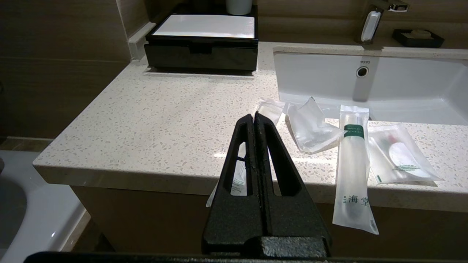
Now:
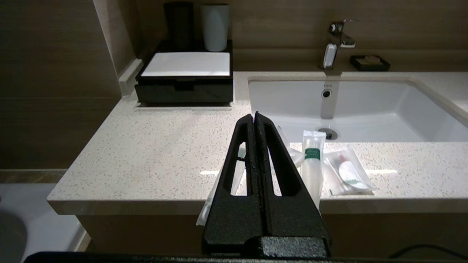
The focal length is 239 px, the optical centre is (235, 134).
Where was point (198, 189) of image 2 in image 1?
[211, 164]
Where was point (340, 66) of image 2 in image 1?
[381, 41]
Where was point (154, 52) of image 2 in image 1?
[169, 14]
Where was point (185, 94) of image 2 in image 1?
[201, 58]
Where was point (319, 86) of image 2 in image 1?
[354, 62]
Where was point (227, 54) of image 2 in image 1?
[252, 18]
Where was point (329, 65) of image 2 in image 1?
[368, 38]
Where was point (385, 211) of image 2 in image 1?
[448, 209]
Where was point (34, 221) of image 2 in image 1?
[35, 191]
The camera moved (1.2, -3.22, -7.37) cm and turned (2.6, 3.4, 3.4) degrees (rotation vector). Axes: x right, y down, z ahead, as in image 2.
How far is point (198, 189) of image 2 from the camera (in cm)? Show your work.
In image 1: (211, 164)
Lens distortion: small
Without the rotation = (211, 164) rotated by (-2.6, -3.4, -3.4) degrees = (199, 177)
Shift in y = 177 - 189 = -12 px
Pixels from centre = 177 - 134 = 43 px
Depth = (focal length * move down - pixels from centre * move ahead) / shift = (239 * (-3.22) - 43 * (-7.37)) / (-12) = (-769.58 - (-316.91)) / (-12) = -452.67 / (-12) = 37.7 cm
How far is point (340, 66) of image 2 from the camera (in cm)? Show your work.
In image 1: (381, 41)
Lens distortion: small
Without the rotation = (381, 41) rotated by (-2.6, -3.4, -3.4) degrees = (355, 48)
Shift in y = 48 - 66 = -18 px
Pixels from centre = 48 - 134 = -86 px
Depth = (focal length * move down - pixels from centre * move ahead) / shift = (239 * (-3.22) - (-86) * (-7.37)) / (-18) = (-769.58 - 633.82) / (-18) = -1403.4 / (-18) = 78.0 cm
